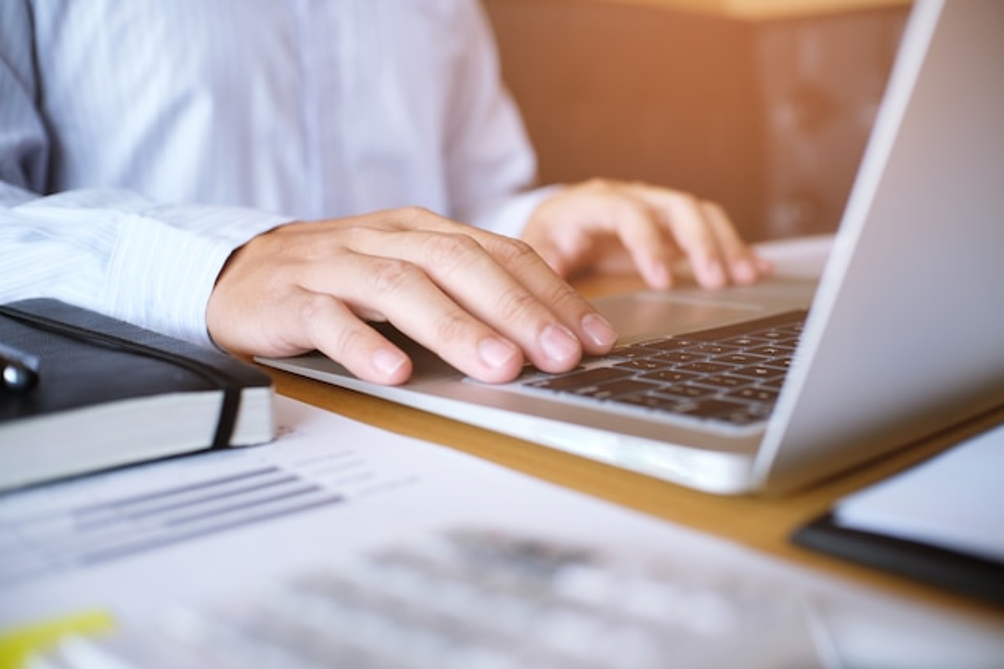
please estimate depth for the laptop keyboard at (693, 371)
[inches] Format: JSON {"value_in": 22.6}
